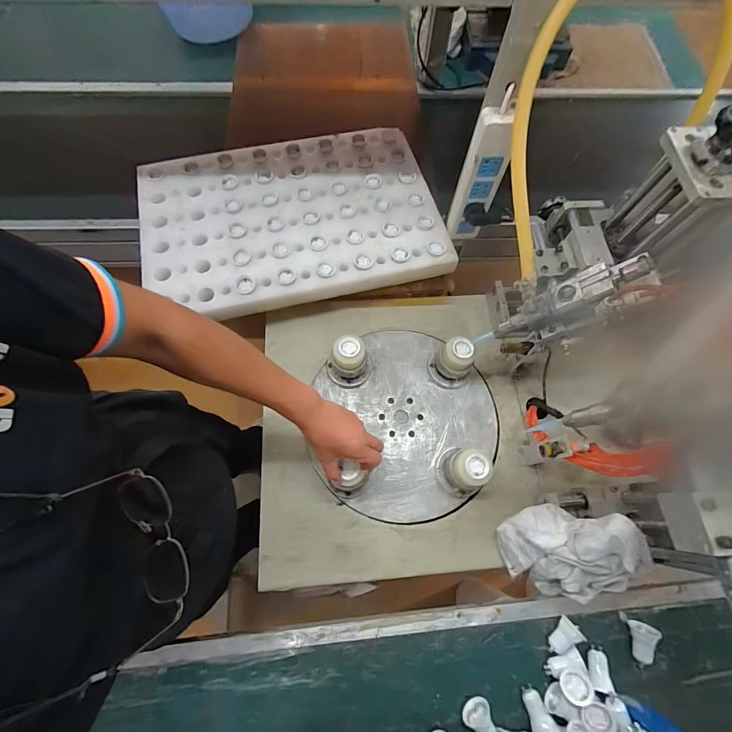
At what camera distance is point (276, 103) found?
876 millimetres

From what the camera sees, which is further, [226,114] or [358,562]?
[226,114]

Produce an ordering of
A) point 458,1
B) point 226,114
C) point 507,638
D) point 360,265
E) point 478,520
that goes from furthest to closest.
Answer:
1. point 226,114
2. point 360,265
3. point 478,520
4. point 507,638
5. point 458,1

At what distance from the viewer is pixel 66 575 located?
0.705ft

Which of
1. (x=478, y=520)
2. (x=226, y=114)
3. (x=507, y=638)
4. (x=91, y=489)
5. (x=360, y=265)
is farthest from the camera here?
(x=226, y=114)

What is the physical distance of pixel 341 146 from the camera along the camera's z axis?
74.7cm

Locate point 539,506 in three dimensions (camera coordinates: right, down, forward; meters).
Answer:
(0.264, 0.213, 0.530)

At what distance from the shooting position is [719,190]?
38.6 cm

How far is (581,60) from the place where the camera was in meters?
1.029

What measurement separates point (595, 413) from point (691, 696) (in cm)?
44.0

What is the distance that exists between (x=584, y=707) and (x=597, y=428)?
15.34 inches

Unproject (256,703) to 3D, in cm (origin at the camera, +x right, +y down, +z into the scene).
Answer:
(-13.7, 42.3, 43.8)

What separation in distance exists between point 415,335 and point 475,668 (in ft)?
1.695

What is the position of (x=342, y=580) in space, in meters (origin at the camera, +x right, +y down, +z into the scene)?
(-0.035, 0.329, 0.537)

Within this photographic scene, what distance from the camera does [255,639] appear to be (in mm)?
460

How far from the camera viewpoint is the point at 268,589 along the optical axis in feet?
1.717

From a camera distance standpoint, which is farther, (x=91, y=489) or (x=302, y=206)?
(x=302, y=206)

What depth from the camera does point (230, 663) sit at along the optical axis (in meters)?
0.451

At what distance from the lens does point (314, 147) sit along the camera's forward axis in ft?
2.406

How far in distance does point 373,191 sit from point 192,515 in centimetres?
64.0

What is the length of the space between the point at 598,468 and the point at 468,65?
115.4 cm

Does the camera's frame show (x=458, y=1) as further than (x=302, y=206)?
No

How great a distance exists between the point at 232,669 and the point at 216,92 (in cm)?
117.2
